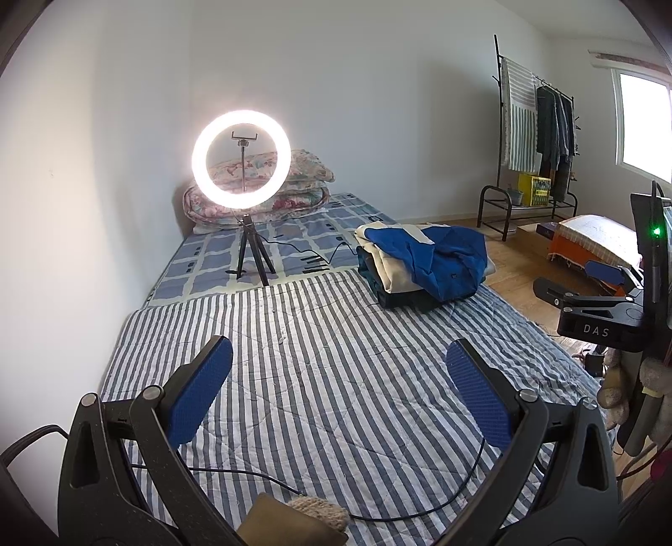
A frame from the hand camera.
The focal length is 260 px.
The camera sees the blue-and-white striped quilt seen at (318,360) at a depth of 0.452 metres.
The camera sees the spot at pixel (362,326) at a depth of 0.531 metres.
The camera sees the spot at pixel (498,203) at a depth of 1.777 metres.
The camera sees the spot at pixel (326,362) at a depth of 0.448 metres.
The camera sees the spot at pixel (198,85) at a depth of 1.173 metres.
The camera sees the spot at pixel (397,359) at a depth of 0.440 metres.
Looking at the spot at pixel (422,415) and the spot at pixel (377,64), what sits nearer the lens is the spot at pixel (422,415).
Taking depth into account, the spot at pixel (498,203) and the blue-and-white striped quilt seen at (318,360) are 2.034 metres apart.
